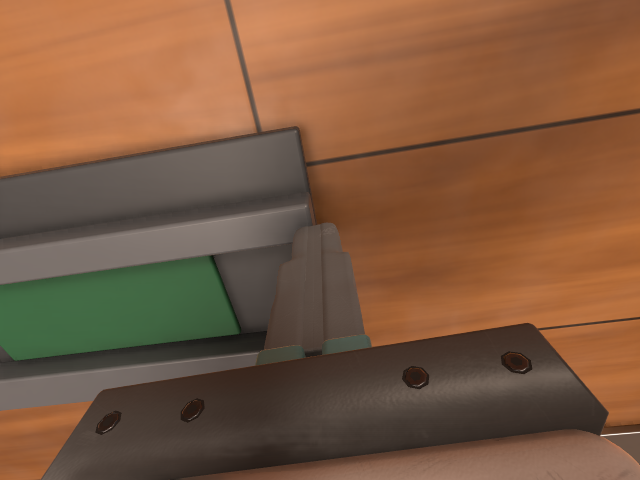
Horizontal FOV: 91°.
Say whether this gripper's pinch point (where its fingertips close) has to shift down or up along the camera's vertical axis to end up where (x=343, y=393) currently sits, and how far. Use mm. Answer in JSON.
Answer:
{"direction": "down", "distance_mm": 23}

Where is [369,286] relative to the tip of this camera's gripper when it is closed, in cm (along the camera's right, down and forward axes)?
(3.1, 2.5, 4.6)

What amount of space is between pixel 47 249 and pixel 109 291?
0.040 m

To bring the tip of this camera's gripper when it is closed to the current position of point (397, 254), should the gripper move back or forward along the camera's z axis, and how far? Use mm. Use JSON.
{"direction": "forward", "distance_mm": 34}

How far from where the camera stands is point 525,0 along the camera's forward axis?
12.8 centimetres

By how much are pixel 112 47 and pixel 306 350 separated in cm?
15.2

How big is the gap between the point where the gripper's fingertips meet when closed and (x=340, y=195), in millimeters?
35

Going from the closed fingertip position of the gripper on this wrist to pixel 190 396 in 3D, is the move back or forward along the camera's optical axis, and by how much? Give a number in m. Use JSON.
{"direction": "back", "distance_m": 0.090}

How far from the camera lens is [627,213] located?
0.573ft

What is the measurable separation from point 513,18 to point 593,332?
21.2 centimetres

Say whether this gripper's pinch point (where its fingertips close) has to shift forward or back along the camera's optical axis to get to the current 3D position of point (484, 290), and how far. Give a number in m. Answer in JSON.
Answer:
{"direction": "forward", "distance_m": 0.048}

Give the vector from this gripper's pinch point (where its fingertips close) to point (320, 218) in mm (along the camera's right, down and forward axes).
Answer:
(0, -17, 23)

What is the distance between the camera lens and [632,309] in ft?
0.686

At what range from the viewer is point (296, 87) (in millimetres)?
144

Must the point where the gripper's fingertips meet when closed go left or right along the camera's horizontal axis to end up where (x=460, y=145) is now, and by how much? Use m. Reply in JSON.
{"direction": "right", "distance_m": 0.070}

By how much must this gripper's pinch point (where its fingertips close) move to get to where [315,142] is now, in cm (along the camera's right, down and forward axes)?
(-0.2, -5.3, 0.2)

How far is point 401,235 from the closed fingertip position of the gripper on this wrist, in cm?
5.5

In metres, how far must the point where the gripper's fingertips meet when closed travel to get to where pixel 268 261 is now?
0.040

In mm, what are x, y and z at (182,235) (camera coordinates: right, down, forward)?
(-66, -2, 150)

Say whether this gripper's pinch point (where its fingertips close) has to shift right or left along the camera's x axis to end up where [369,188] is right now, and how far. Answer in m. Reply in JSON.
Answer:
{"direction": "right", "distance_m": 0.026}
